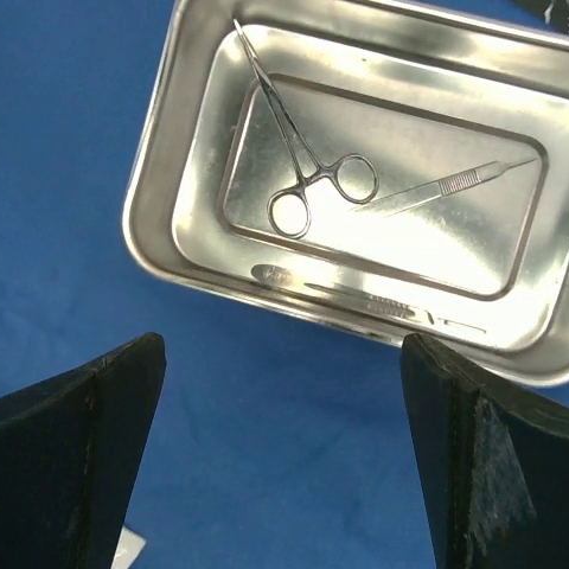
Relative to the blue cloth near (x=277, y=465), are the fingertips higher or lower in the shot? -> higher
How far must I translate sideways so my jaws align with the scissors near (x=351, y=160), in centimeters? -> right by 3.6 centimeters
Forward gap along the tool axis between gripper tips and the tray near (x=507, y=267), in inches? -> 3.5 inches
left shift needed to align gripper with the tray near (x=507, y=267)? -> no
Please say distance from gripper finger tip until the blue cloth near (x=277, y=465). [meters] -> 0.148 meters
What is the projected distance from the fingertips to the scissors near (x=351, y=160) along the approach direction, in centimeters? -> 14.1 centimeters
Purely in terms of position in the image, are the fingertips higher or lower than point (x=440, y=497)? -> higher
